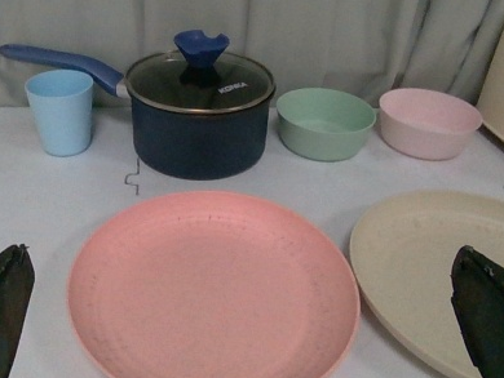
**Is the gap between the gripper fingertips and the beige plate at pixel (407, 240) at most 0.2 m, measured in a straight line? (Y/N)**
N.

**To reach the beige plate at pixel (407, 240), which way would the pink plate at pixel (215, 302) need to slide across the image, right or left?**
Right.

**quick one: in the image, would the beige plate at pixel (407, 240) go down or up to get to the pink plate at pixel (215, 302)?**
Down.

